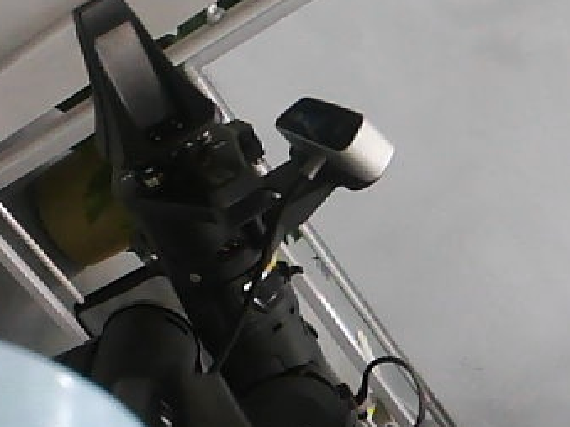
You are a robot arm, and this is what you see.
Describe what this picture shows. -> A black robot arm with a gripper and a mounted camera-like device is seen at a tilt, in front of pale metal rails and a plain grey surface.
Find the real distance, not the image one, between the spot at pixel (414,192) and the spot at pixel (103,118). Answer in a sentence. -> Measured in 3D, the distance from the spot at pixel (414,192) to the spot at pixel (103,118) is 76.7 cm.
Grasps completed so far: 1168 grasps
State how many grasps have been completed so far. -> 1168 grasps have been completed so far.
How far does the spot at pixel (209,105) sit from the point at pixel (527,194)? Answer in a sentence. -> The direct distance between the point at pixel (527,194) and the spot at pixel (209,105) works out to 78.7 cm.
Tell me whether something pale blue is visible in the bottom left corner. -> Yes, part of a pale blue object with a curved edge is there.
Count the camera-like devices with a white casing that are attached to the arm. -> There is one.
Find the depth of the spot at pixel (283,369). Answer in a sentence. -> The camera is separated from the spot at pixel (283,369) by 42.4 cm.
